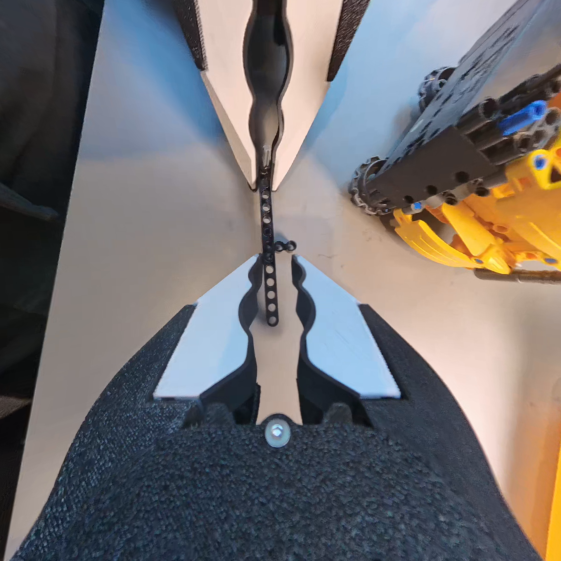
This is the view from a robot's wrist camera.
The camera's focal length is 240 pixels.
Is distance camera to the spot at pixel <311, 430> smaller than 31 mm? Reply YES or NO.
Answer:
NO
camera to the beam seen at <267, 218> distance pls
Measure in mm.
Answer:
165 mm
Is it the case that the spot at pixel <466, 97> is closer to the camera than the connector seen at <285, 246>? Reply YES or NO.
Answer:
YES
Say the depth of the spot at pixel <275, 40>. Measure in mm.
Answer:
138 mm
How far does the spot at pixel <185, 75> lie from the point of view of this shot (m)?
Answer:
0.164 m
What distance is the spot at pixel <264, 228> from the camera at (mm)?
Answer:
162 mm
